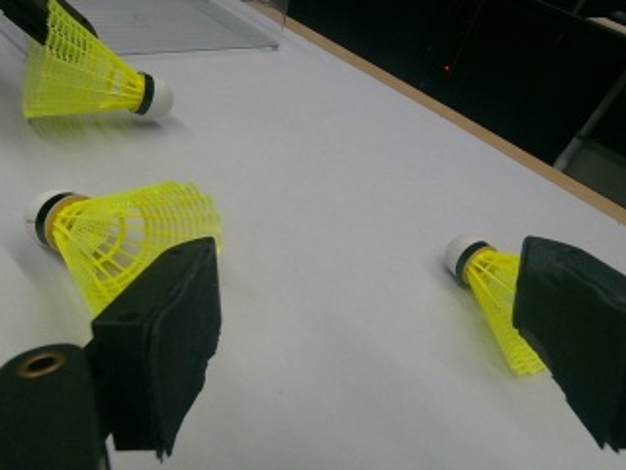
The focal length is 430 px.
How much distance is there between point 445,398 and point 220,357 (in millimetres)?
101

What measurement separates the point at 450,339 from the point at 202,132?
8.48 inches

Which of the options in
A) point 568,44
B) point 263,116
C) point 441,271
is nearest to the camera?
point 441,271

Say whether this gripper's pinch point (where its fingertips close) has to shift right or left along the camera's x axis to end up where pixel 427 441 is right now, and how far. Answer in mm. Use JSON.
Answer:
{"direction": "right", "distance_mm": 34}

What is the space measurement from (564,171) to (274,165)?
1.638 m

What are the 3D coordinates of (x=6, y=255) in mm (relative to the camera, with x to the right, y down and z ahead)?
(-132, 9, 188)

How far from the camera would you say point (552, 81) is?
62.37 inches

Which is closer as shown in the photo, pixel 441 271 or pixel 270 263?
pixel 270 263

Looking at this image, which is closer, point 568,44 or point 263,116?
point 263,116

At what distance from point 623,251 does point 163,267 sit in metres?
0.380

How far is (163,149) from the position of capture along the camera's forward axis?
27.8 cm

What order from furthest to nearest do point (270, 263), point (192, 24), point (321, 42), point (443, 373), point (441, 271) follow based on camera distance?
point (321, 42) > point (192, 24) > point (441, 271) > point (270, 263) > point (443, 373)

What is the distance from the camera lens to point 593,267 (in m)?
0.077

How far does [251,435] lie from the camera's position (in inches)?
6.19

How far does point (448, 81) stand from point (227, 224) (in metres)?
2.017

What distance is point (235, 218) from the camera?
24.6cm

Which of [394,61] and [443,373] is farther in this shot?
[394,61]

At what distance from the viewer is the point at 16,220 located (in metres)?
0.204

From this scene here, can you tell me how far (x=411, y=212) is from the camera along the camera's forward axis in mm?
297

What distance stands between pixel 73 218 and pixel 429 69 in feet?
7.079

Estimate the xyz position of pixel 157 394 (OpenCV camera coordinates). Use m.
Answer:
(-0.023, 0.024, 0.065)

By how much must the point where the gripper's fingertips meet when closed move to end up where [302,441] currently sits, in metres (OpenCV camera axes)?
(-0.017, 0.071, 0.048)

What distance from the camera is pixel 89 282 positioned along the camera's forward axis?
16.9cm

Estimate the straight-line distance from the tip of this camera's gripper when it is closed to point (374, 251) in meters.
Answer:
0.145

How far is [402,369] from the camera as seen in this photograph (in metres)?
0.196

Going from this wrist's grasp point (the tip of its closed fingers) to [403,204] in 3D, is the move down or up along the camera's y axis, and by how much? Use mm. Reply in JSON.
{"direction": "up", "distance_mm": 28}

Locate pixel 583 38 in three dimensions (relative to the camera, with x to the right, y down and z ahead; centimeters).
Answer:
(63.0, -45.7, 95.6)
